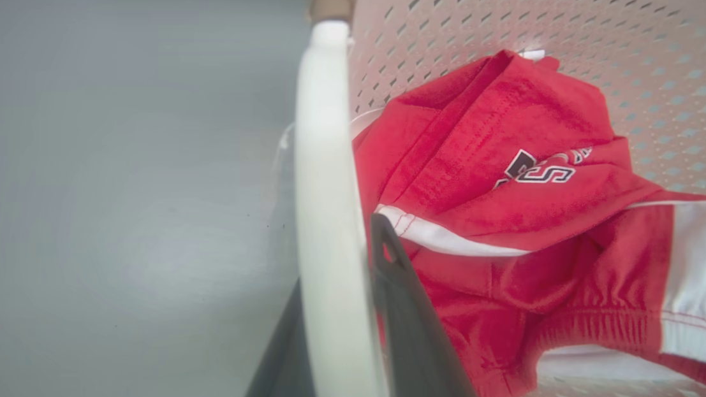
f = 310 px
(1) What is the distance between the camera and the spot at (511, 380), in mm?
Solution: approx. 157 mm
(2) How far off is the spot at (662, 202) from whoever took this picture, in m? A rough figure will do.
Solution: approx. 0.13 m
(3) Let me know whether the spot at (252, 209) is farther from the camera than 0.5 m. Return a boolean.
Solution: false
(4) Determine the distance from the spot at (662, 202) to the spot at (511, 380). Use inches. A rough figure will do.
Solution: approx. 4 in
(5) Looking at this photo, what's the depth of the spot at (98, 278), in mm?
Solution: approx. 194 mm
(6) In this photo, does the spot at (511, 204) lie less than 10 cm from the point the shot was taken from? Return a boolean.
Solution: false
